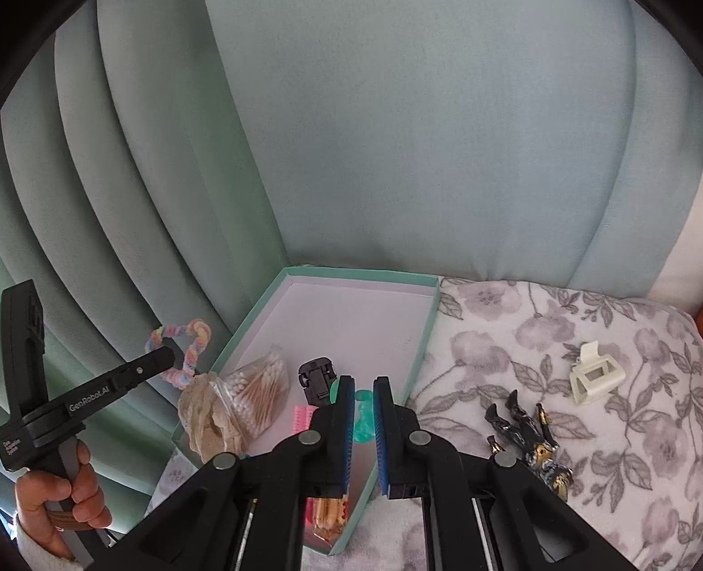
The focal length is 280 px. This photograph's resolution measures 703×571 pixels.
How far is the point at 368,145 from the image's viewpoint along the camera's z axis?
0.24m

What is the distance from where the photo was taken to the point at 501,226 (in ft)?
0.82

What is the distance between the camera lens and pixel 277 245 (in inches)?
16.29

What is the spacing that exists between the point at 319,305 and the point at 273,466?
12.32 inches

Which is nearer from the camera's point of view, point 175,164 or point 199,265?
point 175,164

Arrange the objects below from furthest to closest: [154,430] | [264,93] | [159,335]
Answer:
1. [154,430]
2. [264,93]
3. [159,335]

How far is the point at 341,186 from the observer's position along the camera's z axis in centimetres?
29.1

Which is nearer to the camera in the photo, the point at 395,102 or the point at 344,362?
the point at 395,102

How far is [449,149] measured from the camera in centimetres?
21.6

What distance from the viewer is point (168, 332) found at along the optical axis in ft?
0.63

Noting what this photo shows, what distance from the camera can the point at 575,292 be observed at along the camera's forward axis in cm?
24.7

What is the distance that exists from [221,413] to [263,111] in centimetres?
30.7

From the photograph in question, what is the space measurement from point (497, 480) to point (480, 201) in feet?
0.82

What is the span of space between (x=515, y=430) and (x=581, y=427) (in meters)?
0.07

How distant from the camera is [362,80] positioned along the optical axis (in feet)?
0.63

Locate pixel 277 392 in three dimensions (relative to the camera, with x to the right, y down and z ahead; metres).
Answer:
(-0.076, 0.107, 0.258)

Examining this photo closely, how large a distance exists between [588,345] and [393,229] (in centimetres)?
24.3

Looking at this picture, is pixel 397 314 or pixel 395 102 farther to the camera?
pixel 397 314

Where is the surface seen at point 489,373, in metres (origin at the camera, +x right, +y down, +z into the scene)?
(0.132, 0.081, 0.230)

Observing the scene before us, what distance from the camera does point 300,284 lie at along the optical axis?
414mm

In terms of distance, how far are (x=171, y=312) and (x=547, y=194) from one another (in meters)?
0.40

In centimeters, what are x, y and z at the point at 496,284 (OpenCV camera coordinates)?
(16.9, -0.4, 29.4)

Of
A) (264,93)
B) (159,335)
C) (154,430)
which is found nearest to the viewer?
(159,335)
